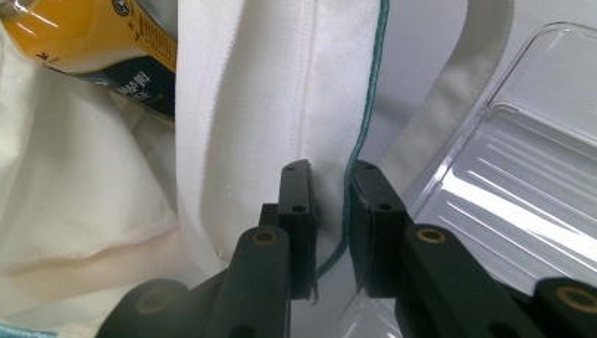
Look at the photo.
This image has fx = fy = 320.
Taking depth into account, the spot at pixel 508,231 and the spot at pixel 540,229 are 0.016 m apart.
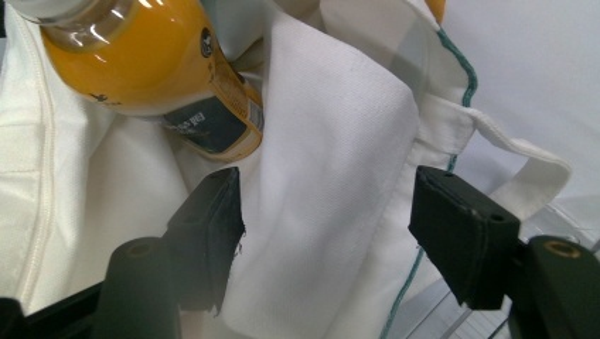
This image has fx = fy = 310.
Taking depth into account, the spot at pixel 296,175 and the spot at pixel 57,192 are 0.114 m apart.
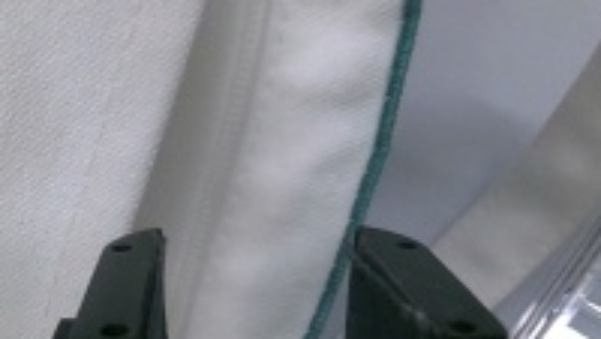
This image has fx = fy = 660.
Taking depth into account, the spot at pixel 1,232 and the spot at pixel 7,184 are 0.007 m apart.
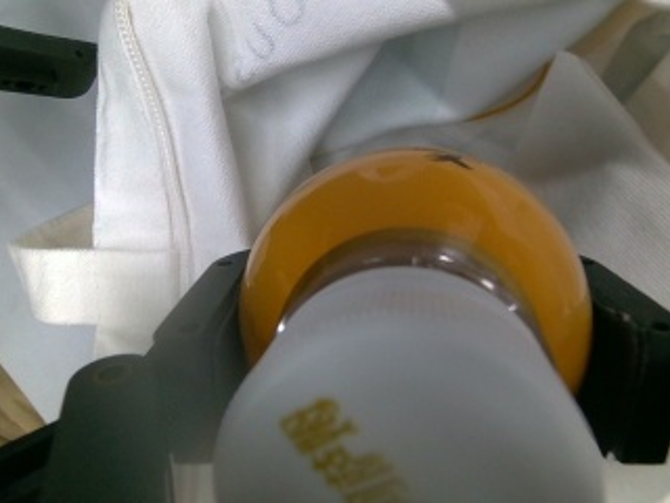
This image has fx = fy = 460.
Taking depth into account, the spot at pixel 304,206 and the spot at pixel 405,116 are 0.103 m apart.
